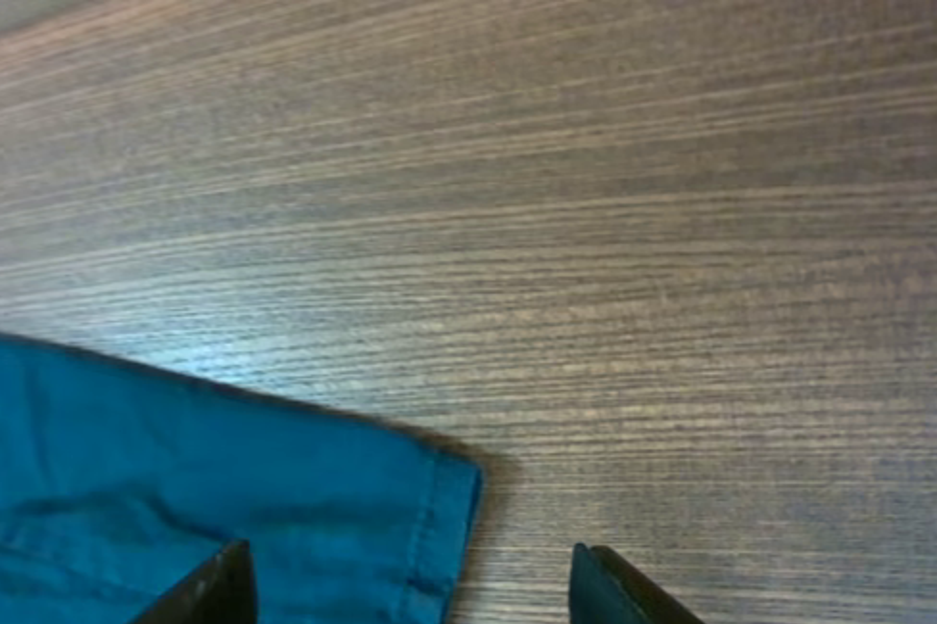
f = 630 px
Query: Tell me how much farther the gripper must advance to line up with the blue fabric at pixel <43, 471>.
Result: 10.1 centimeters
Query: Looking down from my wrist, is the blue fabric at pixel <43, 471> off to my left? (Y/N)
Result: Y
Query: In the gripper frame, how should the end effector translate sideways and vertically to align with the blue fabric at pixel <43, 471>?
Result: left by 13.2 centimeters / down by 5.6 centimeters
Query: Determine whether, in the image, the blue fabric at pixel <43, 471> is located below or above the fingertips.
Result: above
